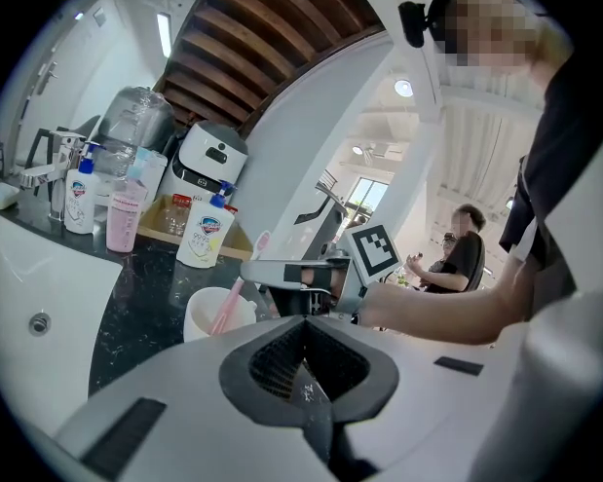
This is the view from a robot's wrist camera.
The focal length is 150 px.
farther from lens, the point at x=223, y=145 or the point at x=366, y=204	point at x=366, y=204
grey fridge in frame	0
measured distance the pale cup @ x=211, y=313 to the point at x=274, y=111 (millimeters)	2123
